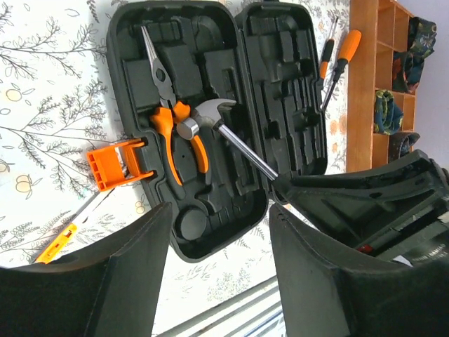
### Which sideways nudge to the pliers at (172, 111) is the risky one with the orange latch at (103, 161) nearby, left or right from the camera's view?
left

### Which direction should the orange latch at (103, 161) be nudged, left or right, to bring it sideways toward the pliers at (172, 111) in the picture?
right

